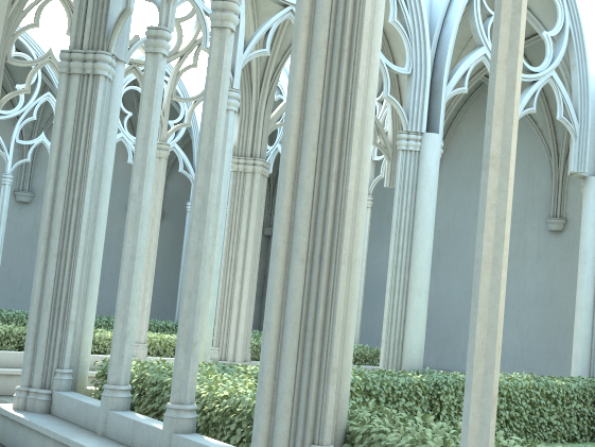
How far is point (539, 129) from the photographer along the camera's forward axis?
833 inches

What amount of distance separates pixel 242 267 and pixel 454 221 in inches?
358

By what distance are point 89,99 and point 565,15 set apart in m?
7.81

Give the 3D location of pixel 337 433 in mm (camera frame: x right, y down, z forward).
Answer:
(265, 1365, 6137)

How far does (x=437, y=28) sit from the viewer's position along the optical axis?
12958 millimetres

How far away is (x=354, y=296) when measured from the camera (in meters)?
6.24

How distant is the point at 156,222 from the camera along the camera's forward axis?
51.1 feet

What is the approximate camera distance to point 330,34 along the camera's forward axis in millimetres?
6128

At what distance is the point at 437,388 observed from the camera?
448 inches

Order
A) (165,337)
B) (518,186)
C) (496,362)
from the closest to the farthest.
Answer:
(496,362)
(165,337)
(518,186)

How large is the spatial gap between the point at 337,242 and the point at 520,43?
5.89 feet

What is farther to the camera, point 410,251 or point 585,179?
point 585,179

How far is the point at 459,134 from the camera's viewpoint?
24075 mm

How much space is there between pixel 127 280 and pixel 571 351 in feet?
45.5

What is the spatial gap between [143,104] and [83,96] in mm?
1487

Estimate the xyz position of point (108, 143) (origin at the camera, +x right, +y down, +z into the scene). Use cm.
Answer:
(-198, -84, 1022)

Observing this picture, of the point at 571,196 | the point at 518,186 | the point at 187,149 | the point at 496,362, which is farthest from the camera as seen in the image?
the point at 187,149

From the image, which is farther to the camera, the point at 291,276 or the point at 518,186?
the point at 518,186

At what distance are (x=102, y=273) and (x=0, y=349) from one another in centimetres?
1370

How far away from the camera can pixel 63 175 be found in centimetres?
996

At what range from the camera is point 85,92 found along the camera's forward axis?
10012 mm

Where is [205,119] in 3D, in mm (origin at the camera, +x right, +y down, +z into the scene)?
(-734, -836, 7662)

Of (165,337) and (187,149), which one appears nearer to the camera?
(165,337)
